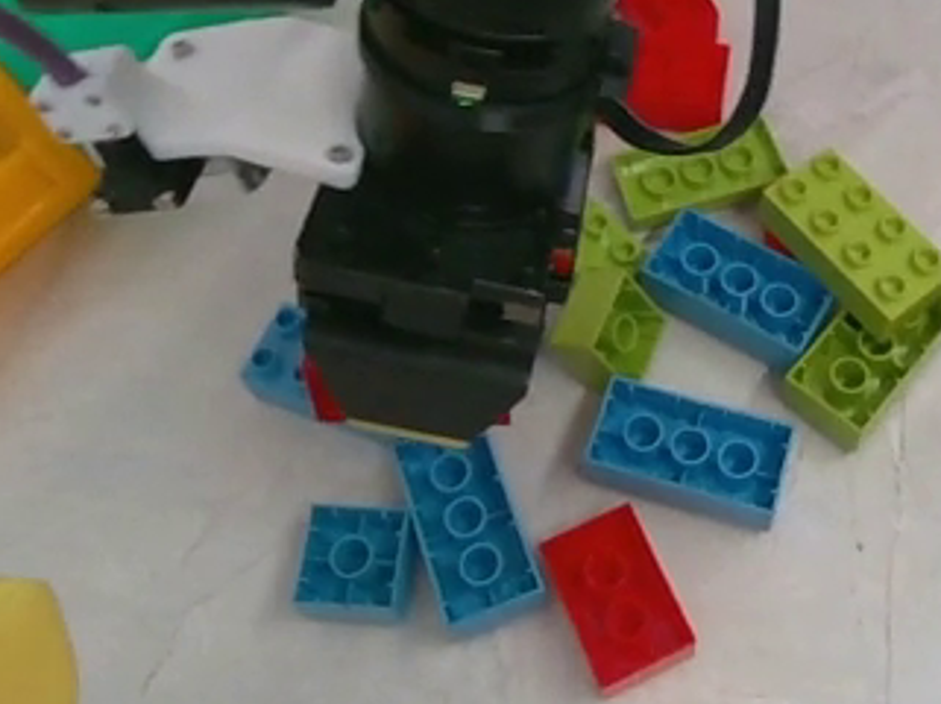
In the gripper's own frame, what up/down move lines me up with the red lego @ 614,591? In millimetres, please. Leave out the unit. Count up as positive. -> -187
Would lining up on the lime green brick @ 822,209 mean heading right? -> yes
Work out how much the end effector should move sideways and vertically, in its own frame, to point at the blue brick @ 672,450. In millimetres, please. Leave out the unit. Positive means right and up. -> [12, -162]
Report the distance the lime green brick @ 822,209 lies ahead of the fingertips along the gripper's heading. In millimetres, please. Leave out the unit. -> 285
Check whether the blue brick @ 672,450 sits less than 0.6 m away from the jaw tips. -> yes
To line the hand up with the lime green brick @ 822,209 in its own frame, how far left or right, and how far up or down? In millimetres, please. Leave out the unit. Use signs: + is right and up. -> [64, -101]
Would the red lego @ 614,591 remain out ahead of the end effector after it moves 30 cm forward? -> no
